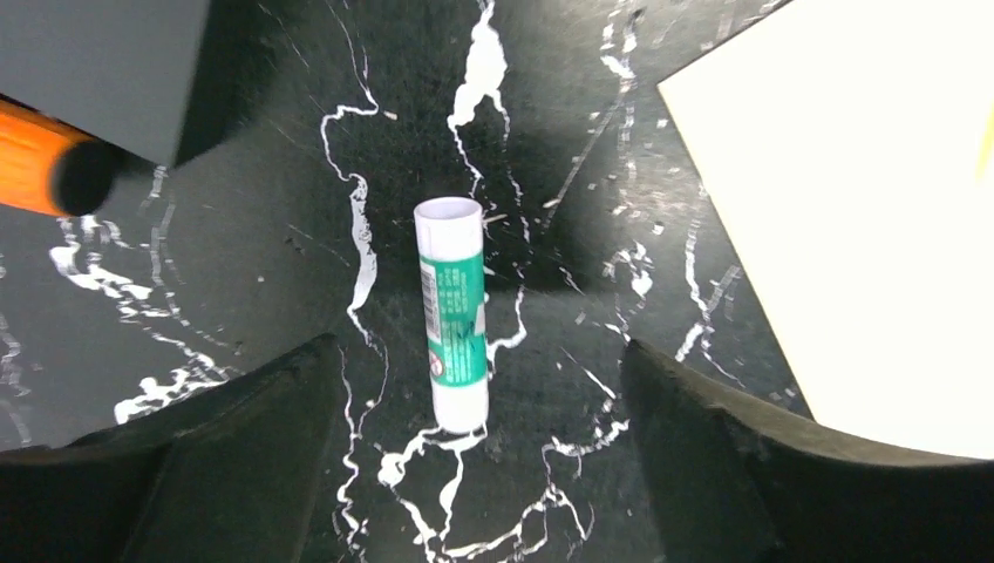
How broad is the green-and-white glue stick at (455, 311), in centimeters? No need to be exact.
2cm
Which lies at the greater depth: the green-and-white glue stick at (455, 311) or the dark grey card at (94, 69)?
the green-and-white glue stick
